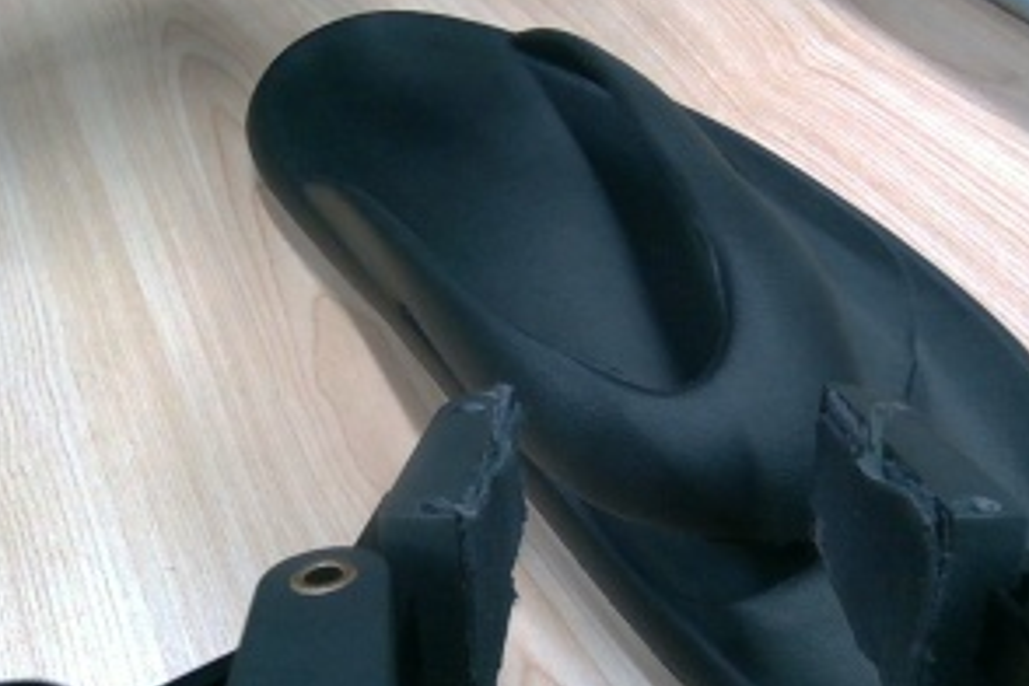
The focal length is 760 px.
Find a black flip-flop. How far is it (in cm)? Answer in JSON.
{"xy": [561, 166], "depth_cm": 20.4}
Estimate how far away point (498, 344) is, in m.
0.166
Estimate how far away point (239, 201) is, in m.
0.250
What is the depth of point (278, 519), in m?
0.191
